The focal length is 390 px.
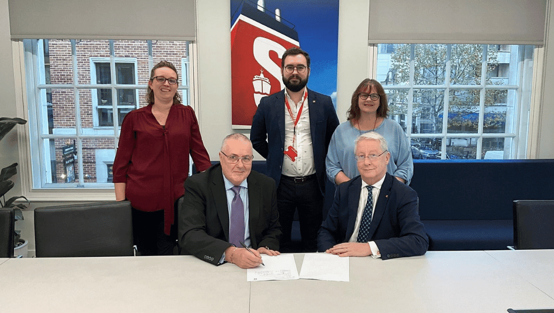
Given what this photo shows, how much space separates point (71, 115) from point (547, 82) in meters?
4.86

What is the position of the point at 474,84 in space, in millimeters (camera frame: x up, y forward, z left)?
(756, 4070, -2072)

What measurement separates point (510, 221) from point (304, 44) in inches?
102

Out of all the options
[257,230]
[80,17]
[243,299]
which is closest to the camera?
[243,299]

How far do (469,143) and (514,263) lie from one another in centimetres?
270

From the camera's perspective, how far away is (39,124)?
3.90 metres

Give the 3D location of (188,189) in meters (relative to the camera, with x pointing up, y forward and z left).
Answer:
(-0.17, 1.96, 0.45)

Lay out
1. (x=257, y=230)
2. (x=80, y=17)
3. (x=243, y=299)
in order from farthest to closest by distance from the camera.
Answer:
(x=80, y=17)
(x=257, y=230)
(x=243, y=299)

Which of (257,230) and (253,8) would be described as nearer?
(257,230)

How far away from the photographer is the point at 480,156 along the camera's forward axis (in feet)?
13.7

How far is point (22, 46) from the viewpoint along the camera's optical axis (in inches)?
145

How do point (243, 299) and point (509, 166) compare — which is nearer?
point (243, 299)

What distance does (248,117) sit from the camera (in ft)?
12.6

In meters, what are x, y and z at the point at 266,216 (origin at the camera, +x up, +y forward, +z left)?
(-0.32, 2.06, 0.06)

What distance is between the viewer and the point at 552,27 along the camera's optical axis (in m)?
3.86

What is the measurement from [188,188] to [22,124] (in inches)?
108

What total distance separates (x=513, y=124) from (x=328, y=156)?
272cm

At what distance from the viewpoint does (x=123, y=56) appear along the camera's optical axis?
3.87m

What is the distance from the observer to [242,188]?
2.03 meters

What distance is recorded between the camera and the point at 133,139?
8.03ft

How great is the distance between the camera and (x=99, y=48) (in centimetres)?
386

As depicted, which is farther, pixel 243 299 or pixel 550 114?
pixel 550 114

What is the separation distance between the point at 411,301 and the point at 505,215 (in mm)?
2959
